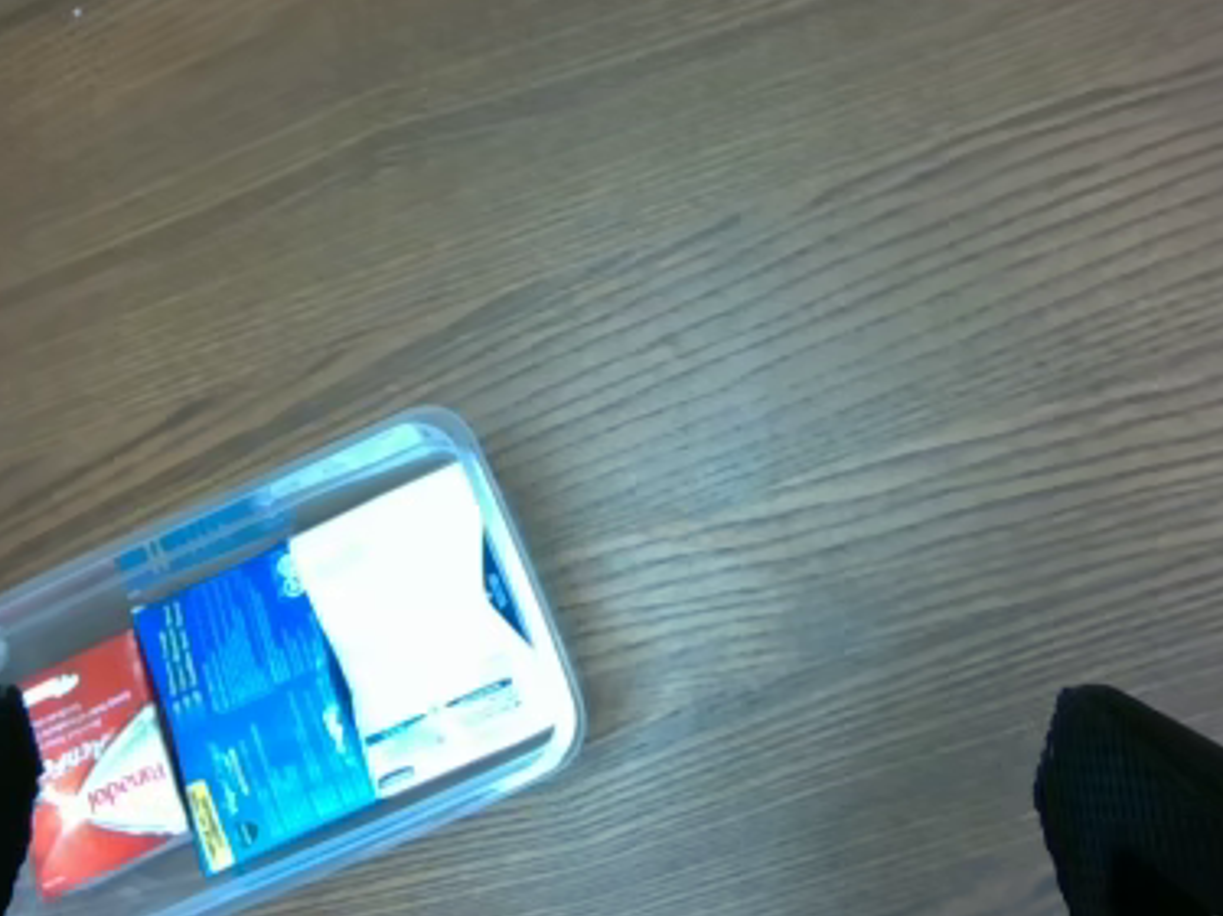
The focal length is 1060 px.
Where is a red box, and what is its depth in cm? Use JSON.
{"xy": [109, 819], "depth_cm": 43.4}
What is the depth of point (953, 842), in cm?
39.6
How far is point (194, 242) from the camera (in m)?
0.530
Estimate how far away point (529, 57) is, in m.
0.513
